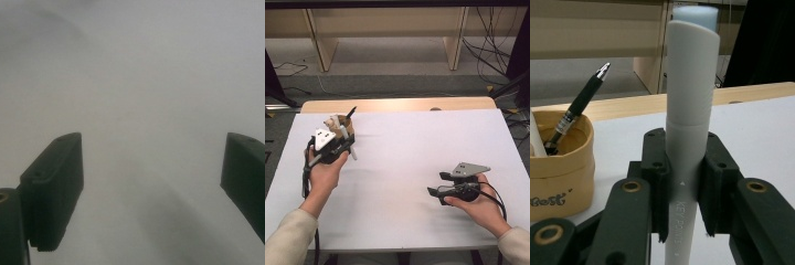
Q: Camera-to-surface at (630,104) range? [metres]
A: 0.440 metres
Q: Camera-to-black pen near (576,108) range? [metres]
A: 0.206 metres
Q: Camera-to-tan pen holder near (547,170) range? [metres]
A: 0.173 metres
